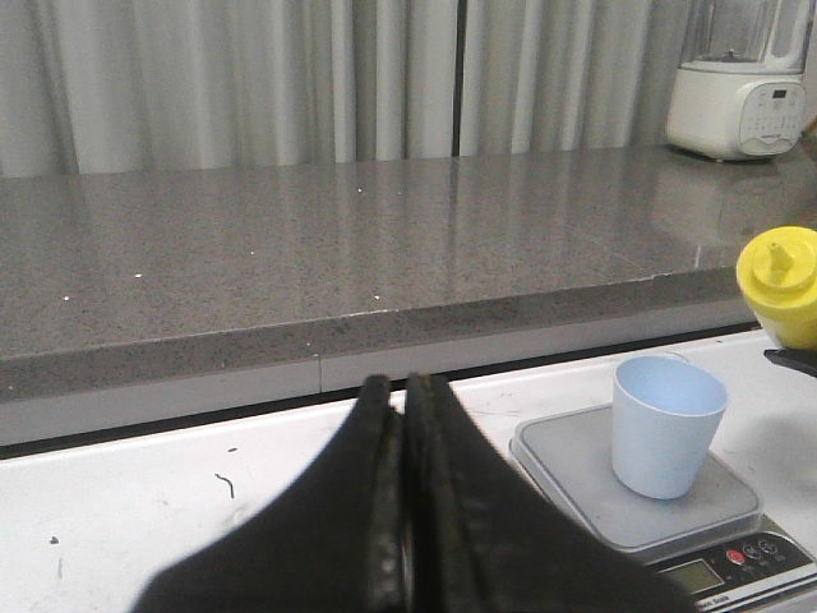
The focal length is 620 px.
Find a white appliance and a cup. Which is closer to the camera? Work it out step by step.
White appliance: pixel (739, 96), depth ≈ 114.9 cm
Cup: pixel (664, 428), depth ≈ 42.1 cm
Depths: 42.1 < 114.9
Answer: cup
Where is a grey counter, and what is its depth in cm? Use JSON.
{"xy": [321, 256], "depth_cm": 73.8}
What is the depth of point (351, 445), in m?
0.093
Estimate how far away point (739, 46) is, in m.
1.237
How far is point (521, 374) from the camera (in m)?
0.682
